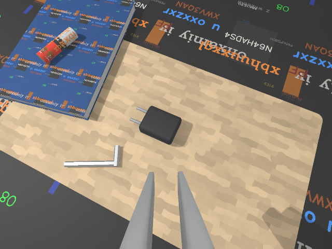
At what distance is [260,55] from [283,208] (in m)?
0.231

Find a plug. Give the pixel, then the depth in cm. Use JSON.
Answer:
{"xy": [158, 124], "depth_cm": 26.1}

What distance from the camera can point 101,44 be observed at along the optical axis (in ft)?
1.030

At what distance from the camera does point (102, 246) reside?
0.233 metres

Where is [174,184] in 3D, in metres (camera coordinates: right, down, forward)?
(0.011, 0.078, 0.254)

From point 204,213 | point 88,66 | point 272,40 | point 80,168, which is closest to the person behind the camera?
point 204,213

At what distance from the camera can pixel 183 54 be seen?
0.327 m

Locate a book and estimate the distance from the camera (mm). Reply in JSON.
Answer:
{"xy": [74, 64], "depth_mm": 301}

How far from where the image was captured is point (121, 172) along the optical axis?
0.261m

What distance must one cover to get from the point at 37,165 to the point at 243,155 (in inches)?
10.92

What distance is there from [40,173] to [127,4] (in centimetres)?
30.1

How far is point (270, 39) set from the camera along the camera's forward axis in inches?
13.17

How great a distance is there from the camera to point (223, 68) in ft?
1.037

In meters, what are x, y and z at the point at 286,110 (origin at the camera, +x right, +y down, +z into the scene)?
(0.176, -0.020, 0.288)

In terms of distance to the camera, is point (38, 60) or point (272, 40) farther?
point (272, 40)

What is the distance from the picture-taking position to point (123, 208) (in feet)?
0.806

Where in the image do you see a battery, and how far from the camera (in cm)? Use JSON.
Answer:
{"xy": [57, 45], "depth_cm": 29.5}

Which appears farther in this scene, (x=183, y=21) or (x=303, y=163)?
(x=183, y=21)

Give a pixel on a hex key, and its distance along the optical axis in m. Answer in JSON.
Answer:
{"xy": [96, 163], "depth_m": 0.259}

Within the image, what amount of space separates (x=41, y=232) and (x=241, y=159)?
0.265m

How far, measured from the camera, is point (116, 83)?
0.308 m
